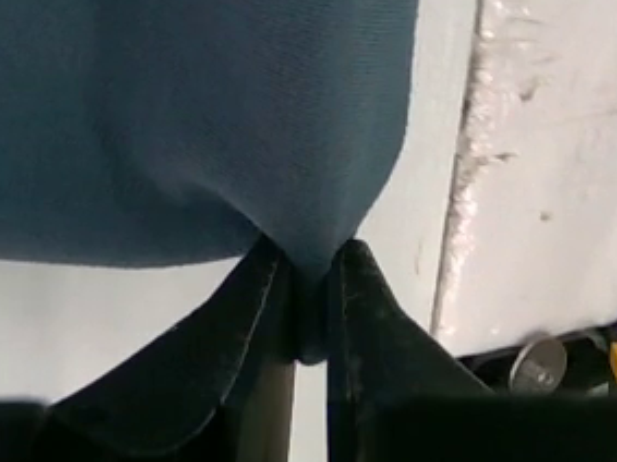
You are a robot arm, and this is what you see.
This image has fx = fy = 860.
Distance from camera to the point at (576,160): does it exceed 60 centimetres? No.
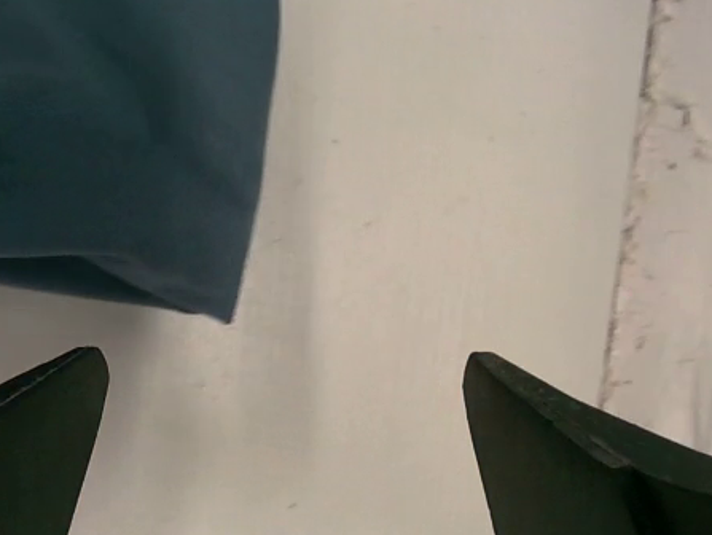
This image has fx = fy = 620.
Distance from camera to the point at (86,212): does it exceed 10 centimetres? Yes.
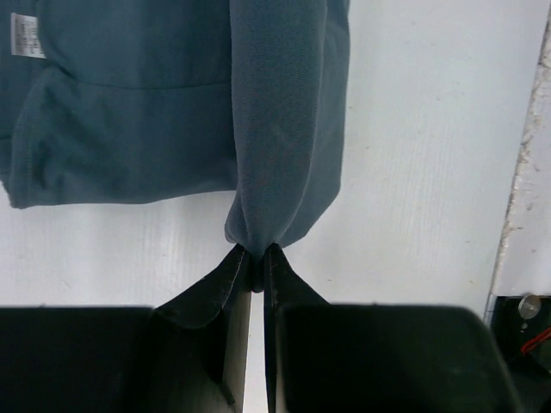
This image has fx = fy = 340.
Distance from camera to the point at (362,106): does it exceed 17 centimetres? Yes.
